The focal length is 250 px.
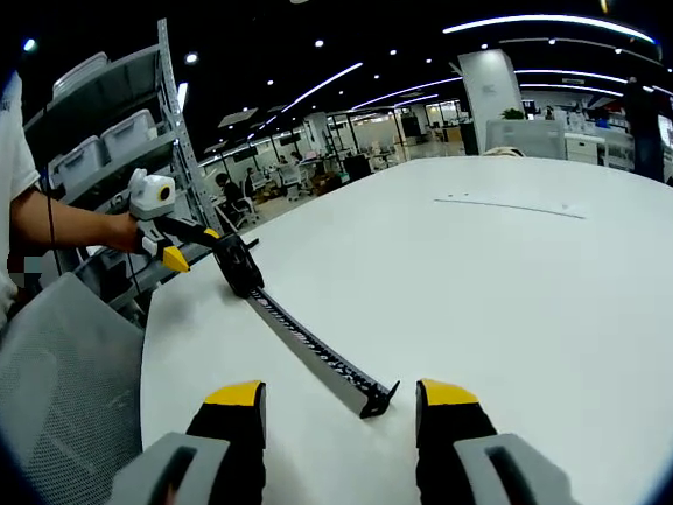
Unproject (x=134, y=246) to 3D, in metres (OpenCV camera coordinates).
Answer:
(-0.331, -0.015, 0.305)

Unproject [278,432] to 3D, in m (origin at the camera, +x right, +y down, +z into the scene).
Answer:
(-0.040, 0.120, 0.131)

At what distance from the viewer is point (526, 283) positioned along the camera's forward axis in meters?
0.178

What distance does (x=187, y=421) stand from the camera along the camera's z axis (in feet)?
0.479

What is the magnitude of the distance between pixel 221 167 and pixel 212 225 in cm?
517.1

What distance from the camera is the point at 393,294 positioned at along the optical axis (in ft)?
0.770

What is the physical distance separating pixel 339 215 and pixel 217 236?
0.861 feet

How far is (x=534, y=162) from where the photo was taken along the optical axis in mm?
569

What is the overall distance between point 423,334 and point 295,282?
187 millimetres

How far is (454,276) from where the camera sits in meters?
0.227

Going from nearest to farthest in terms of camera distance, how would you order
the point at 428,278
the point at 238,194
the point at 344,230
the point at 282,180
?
the point at 428,278
the point at 344,230
the point at 238,194
the point at 282,180

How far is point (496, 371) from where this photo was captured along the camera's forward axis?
122 mm

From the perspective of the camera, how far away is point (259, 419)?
3.08 inches

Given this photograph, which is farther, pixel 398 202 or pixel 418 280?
pixel 398 202

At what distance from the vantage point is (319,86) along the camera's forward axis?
461.7cm

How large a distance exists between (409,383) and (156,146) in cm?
118.1

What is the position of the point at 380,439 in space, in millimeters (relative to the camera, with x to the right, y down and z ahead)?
(25, 107, 111)

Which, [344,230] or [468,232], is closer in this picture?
[468,232]

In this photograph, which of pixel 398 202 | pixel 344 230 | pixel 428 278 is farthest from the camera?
pixel 398 202

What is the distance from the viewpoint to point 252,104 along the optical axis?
460.3 cm

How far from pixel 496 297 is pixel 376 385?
0.430 ft

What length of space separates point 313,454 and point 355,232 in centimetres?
34.1
